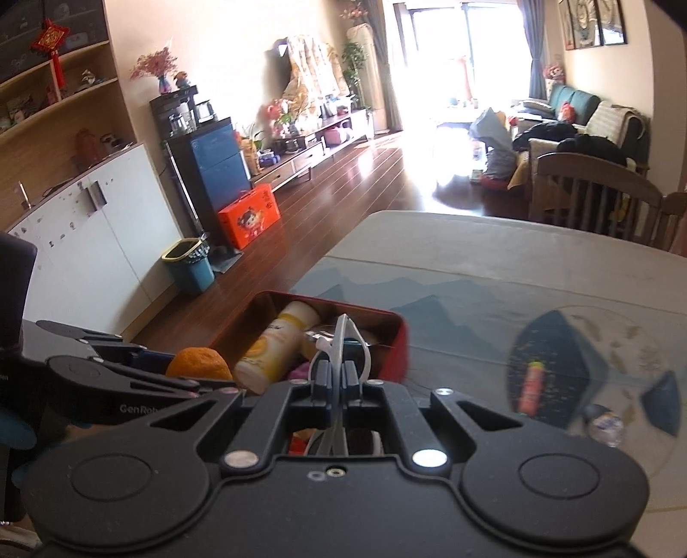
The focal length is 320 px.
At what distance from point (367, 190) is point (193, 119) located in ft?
5.07

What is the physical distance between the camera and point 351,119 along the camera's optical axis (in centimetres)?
356.6

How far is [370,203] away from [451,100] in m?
2.14

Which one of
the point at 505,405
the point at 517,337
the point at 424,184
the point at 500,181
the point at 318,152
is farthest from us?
the point at 318,152

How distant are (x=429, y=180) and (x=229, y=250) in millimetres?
1807

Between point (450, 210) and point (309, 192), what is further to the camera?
point (309, 192)

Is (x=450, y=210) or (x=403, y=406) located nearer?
(x=403, y=406)

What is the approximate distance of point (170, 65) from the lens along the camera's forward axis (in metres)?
1.51

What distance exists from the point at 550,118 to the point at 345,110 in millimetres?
2524

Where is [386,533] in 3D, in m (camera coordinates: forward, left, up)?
(0.039, -0.008, -0.037)

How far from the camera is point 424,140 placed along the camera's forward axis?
3767mm

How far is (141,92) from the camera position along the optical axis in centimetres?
155.5

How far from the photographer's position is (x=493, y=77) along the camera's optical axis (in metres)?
3.30

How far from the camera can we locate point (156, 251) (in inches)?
67.09

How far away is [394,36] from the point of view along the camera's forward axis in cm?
341.6

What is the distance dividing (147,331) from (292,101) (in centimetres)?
259.0

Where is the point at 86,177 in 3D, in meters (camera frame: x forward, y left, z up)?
(1.201, 1.307, 0.606)

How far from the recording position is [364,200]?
98.29 inches

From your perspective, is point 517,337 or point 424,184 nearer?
point 517,337

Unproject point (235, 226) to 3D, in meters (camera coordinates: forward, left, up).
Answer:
(2.069, 0.697, 0.455)

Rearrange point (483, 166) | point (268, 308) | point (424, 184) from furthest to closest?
point (424, 184) > point (483, 166) > point (268, 308)

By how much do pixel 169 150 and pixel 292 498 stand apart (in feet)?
7.27

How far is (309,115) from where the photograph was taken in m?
3.04
